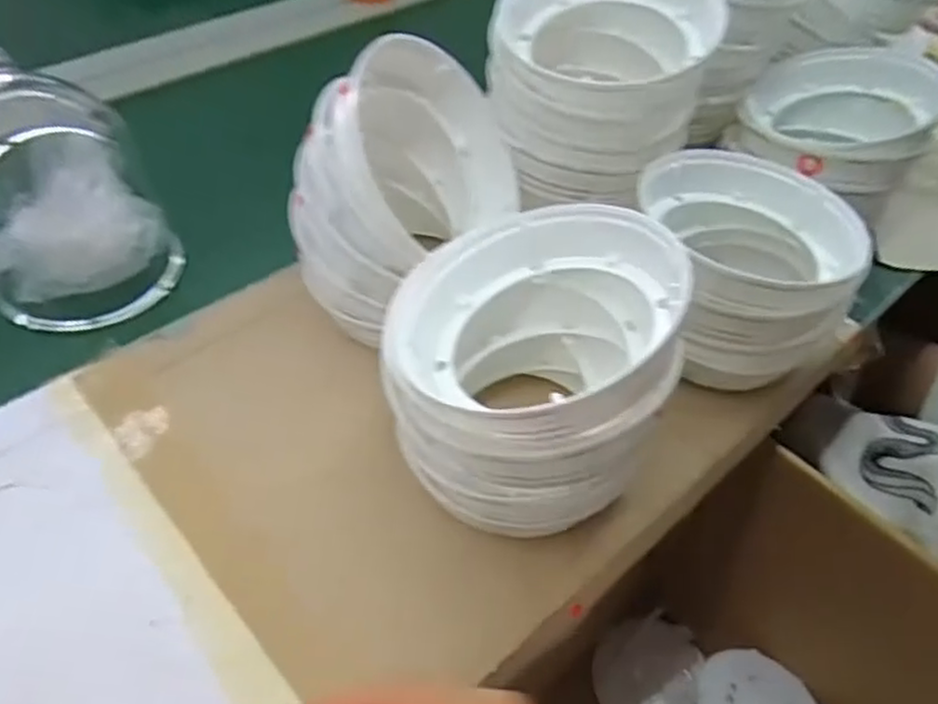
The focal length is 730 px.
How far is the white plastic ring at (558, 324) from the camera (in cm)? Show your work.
Edges: (382, 328), (681, 328)
Actual size ≈ 16.3 cm
Apparent size = 681 − 382 = 299 px
Depth = focal length × actual size ÷ apparent size = 730 × 16.3 ÷ 299 = 39.8 cm
